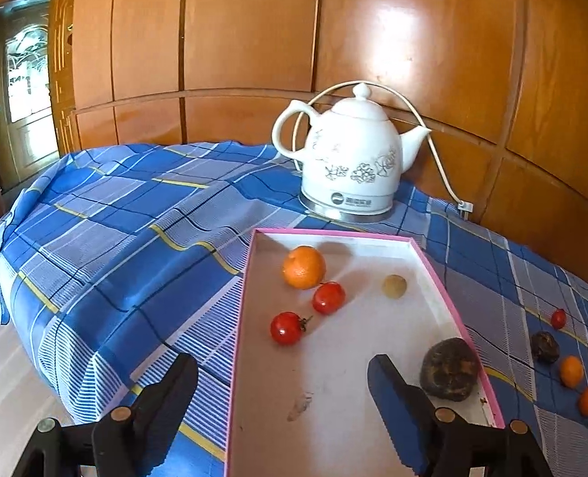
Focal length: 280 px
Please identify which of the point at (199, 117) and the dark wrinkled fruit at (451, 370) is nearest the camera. dark wrinkled fruit at (451, 370)
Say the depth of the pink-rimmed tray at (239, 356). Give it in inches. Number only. 7.0
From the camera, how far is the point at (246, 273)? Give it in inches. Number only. 9.5
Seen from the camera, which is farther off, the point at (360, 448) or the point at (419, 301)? point at (419, 301)
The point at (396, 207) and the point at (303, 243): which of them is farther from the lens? point at (396, 207)
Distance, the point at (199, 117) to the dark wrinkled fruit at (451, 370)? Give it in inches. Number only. 30.4
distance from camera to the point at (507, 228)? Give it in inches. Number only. 18.3
